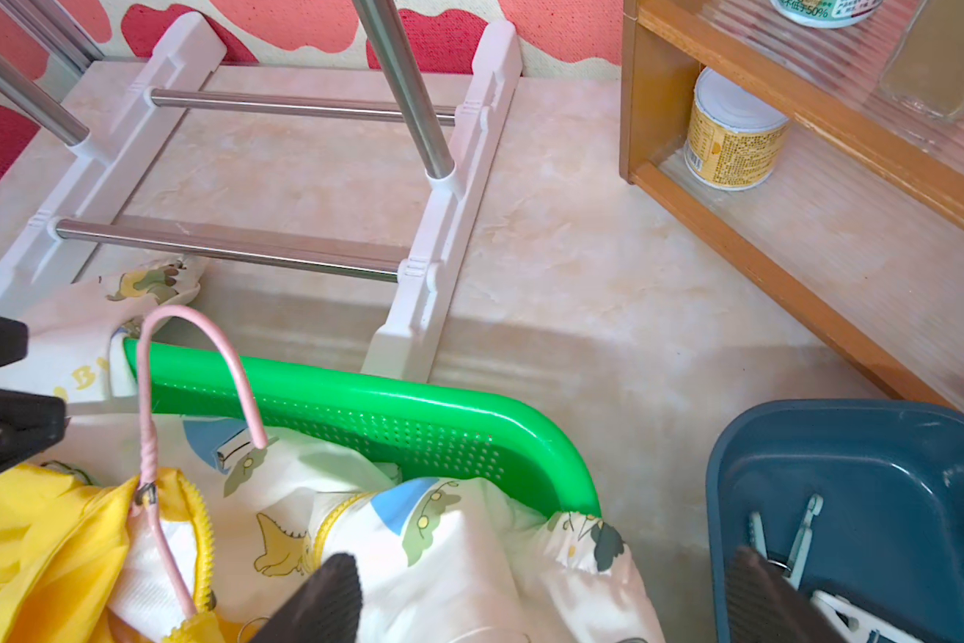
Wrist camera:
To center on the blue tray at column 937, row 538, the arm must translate right.
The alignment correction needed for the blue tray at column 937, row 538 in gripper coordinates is 24.0 cm right and 16.5 cm down.
